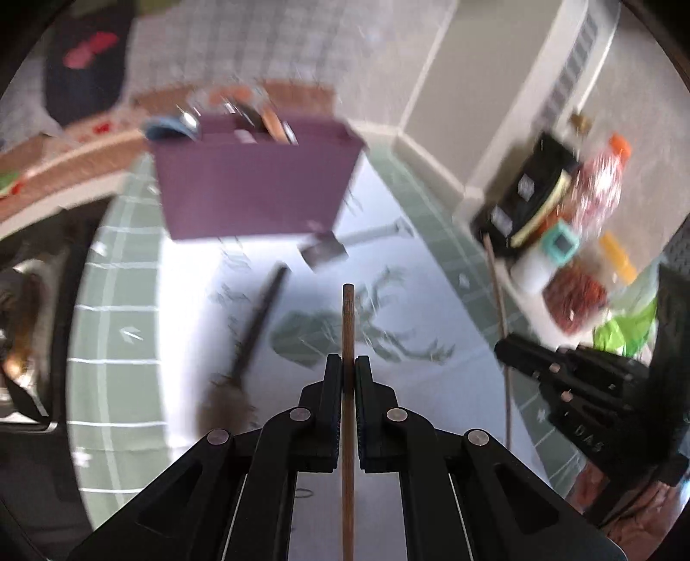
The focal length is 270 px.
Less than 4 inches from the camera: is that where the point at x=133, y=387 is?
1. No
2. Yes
1.

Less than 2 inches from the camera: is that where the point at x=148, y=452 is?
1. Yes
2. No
2.

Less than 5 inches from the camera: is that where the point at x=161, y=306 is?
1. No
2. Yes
1.

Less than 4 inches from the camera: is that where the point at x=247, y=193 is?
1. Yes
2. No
2.

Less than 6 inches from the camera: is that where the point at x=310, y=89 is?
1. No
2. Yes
1.

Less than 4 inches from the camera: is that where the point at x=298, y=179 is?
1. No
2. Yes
1.

